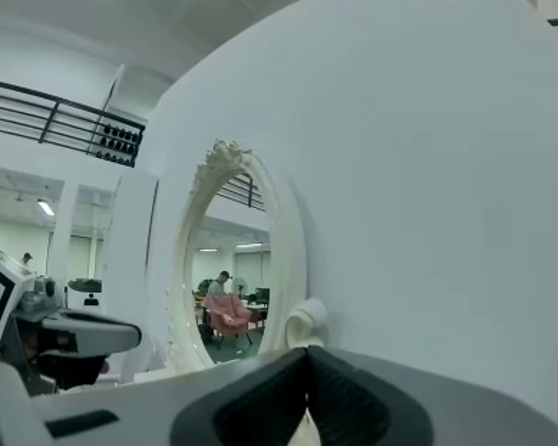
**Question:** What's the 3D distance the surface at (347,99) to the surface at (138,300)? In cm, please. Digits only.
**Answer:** 151.7

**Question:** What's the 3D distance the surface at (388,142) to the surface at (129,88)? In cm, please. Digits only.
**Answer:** 563.1

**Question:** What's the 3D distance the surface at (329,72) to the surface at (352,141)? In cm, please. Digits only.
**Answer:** 23.8

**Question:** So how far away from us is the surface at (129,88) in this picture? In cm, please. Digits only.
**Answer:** 388.5

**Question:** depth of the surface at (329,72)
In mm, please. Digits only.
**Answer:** 481

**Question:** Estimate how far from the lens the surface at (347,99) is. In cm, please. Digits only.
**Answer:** 42.2

